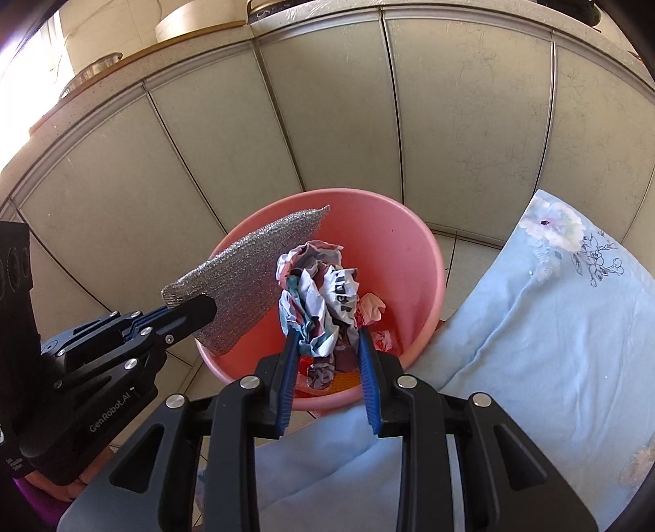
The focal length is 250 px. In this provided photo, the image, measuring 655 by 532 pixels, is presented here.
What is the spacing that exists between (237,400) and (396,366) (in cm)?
5.9

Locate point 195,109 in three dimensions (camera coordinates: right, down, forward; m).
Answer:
(-0.320, -0.384, 0.448)

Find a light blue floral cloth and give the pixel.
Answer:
(553, 327)

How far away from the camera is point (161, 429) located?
5.1cm

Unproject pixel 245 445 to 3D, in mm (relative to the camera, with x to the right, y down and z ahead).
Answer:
(-22, 46, 52)

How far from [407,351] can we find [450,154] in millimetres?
612

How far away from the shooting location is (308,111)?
2.116ft

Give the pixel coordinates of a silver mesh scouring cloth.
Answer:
(250, 270)

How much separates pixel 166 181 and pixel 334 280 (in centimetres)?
53.9

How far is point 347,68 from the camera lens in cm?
48.8

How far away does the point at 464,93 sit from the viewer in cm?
41.0

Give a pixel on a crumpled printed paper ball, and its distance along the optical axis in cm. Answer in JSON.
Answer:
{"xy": [319, 295], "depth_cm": 11.4}

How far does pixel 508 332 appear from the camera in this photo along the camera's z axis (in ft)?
0.47

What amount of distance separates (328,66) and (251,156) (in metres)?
0.34

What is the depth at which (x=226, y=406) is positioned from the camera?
6.4 centimetres

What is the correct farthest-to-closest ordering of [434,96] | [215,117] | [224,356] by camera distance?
[215,117] > [434,96] > [224,356]

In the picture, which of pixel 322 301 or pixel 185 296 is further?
pixel 185 296

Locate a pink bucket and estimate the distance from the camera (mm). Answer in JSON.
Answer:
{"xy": [414, 246], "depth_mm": 229}

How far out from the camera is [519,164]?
0.46 metres

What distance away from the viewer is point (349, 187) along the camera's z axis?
0.83m

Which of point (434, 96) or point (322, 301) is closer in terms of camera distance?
point (322, 301)
